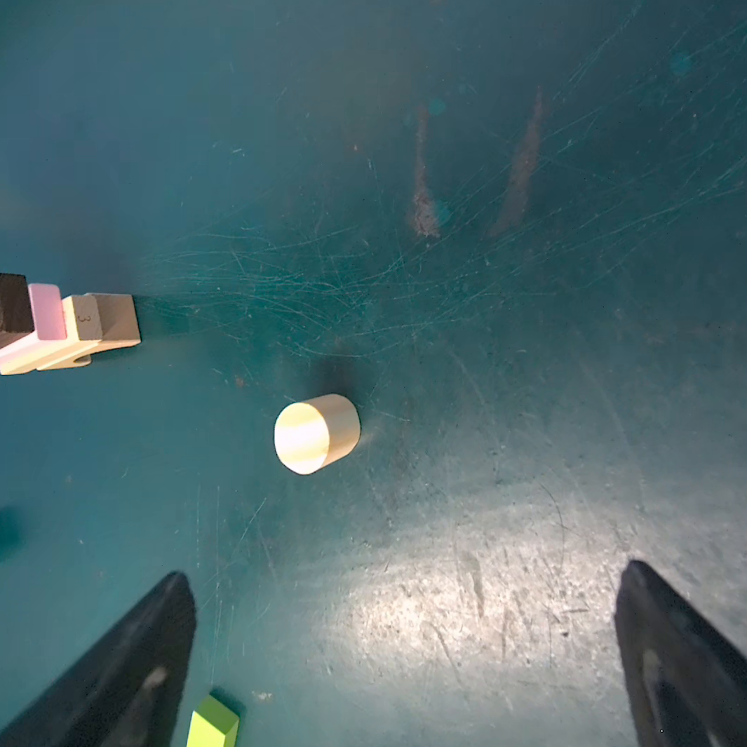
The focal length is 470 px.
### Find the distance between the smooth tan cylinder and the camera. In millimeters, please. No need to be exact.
211mm

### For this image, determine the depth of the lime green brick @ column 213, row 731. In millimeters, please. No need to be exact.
262mm

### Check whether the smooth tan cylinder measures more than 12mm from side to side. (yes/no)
Yes

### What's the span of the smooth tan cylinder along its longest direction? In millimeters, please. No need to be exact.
41mm

